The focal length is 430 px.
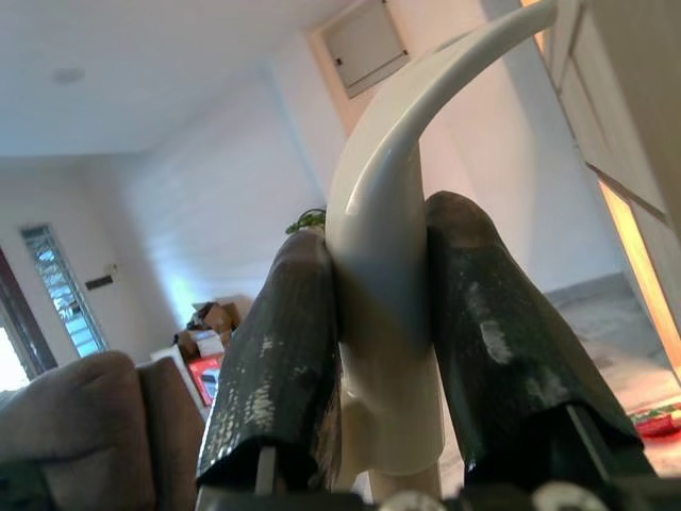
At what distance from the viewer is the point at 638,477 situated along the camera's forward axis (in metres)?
0.077

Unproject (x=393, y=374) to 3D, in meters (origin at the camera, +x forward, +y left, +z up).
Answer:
(0.087, -0.011, -0.025)

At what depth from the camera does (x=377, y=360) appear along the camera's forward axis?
86 mm

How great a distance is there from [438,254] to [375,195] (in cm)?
1.6

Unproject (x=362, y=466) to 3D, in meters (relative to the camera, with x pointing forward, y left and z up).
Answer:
(0.095, -0.005, -0.048)

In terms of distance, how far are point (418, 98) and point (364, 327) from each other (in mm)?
42

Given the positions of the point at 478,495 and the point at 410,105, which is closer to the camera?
the point at 410,105

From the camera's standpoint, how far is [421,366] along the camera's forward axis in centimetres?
8.8

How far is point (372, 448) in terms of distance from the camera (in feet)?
0.312

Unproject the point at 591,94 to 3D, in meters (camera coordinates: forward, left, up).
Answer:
(0.968, -0.565, 0.351)

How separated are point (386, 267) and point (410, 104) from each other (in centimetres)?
2.8

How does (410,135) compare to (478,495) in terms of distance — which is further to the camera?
(478,495)

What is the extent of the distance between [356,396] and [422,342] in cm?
1.9

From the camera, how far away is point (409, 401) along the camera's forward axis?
0.091 metres

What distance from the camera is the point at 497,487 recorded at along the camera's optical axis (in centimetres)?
9.4

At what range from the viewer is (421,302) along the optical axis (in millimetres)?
82

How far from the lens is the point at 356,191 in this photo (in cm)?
7.4

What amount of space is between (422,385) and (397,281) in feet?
0.085

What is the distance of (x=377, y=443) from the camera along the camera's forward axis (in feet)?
0.311

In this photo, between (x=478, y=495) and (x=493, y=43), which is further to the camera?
(x=478, y=495)
